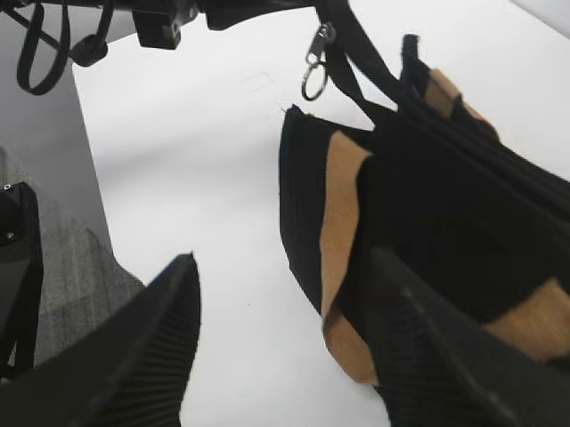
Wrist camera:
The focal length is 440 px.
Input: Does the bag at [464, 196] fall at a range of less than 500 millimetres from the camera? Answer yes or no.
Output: Yes.
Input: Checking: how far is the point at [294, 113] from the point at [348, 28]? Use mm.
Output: 60 millimetres.
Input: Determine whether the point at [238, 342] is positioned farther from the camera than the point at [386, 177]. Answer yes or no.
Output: Yes.
